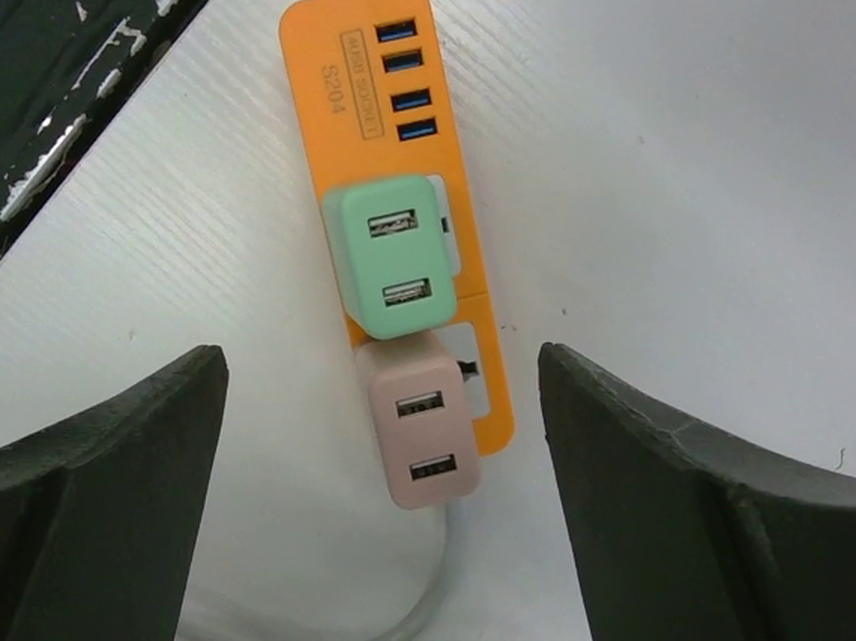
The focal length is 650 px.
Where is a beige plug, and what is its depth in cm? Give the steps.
Location: (409, 370)
Edge pixels: (375, 430), (469, 406)
Span in the image = sqrt((469 - 375)**2 + (430 - 406)**2) = 97 px
Actual span ~ 2.6 cm
Depth = focal length * actual span / span in the image = 650 * 2.6 / 97 = 17.4 cm
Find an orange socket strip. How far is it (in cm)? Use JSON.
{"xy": [355, 33], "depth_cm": 20.1}
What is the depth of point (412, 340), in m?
0.186
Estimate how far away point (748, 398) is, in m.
0.260
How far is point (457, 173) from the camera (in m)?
0.209
